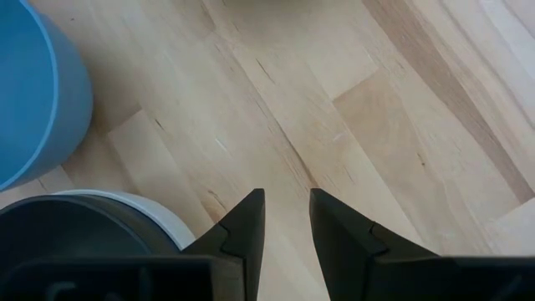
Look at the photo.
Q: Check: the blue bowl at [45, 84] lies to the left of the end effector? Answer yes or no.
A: Yes.
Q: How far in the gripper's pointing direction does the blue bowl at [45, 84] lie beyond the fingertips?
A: 14.5 cm.
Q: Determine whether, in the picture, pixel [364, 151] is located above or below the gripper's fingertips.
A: Above.
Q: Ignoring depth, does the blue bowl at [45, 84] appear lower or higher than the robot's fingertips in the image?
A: Higher.
